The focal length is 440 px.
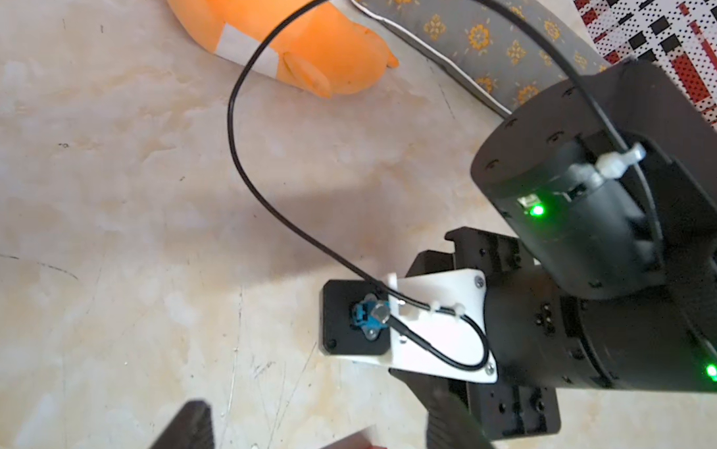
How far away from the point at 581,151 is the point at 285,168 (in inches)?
9.48

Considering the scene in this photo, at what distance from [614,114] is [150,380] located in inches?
10.47

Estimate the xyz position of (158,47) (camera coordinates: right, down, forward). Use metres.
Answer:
(-0.160, -0.132, 0.326)

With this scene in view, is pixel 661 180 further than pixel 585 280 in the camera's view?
No

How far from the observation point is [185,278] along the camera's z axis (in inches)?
11.44

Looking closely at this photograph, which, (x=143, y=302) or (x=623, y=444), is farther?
(x=623, y=444)

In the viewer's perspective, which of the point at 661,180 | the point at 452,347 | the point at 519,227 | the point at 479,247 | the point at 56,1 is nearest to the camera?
the point at 661,180

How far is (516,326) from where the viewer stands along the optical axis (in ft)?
0.766

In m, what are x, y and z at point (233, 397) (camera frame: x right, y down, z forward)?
(-0.080, 0.100, 0.286)

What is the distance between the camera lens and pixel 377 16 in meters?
0.439

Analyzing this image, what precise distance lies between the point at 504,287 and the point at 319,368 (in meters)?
0.142

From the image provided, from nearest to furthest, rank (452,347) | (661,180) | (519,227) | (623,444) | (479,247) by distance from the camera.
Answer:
(661,180), (519,227), (452,347), (479,247), (623,444)

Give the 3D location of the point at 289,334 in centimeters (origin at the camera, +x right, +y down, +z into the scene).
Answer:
(-5.0, 7.0, 31.6)

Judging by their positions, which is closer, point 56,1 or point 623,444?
point 56,1

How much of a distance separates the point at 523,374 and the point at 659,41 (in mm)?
668

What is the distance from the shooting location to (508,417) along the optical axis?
250 mm

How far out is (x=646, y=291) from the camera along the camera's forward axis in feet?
0.615

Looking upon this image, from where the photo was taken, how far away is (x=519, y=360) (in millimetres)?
236

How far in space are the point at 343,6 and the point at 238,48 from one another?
0.581 ft

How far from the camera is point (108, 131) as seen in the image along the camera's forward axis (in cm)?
28.9

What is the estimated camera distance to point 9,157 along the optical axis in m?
0.255

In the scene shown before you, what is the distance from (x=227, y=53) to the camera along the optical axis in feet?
1.028

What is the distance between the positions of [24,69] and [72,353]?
7.07 inches
